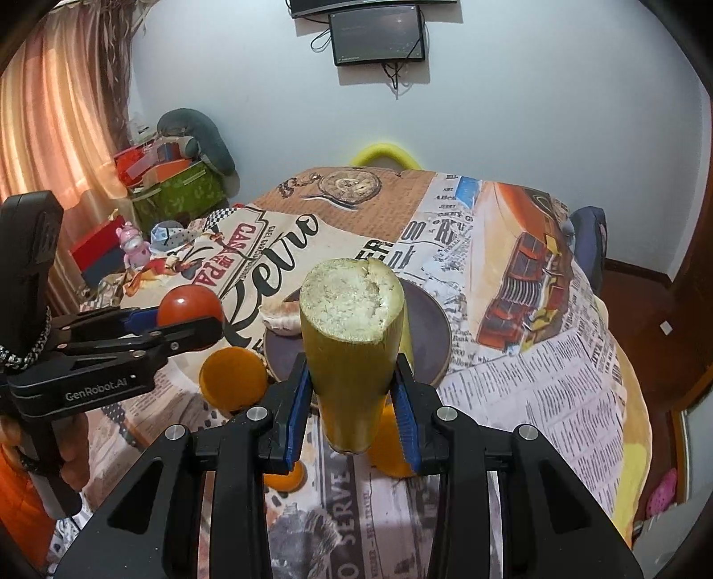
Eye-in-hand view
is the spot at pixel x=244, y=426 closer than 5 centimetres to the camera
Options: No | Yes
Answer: No
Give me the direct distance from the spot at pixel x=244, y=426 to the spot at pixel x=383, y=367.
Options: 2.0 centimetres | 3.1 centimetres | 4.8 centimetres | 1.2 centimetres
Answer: 4.8 centimetres
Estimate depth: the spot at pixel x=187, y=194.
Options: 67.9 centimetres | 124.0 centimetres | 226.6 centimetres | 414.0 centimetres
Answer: 124.0 centimetres
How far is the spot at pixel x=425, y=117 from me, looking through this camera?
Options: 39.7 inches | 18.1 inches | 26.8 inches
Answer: 39.7 inches
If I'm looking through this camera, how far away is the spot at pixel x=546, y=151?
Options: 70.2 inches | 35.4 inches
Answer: 35.4 inches
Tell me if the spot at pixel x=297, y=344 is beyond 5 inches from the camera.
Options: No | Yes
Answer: Yes
